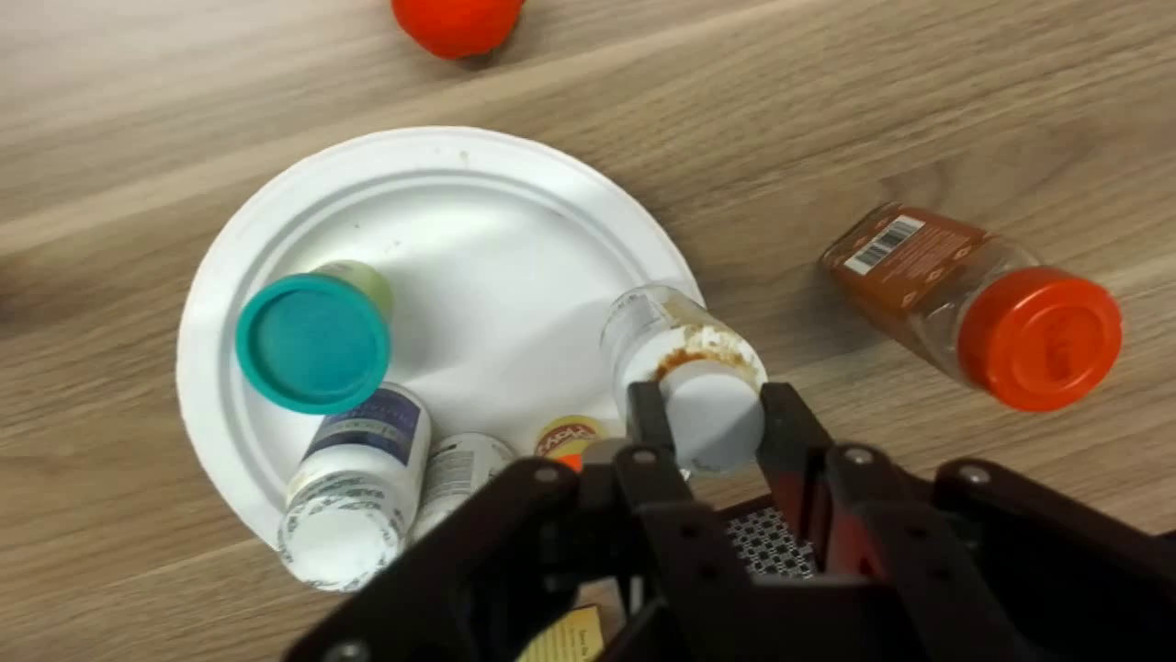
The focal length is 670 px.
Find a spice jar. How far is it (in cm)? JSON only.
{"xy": [1011, 323], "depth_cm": 20.0}
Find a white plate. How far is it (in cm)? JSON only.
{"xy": [508, 240], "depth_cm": 28.2}
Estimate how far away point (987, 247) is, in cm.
22.5
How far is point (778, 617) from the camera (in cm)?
8.5
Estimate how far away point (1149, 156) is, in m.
0.30
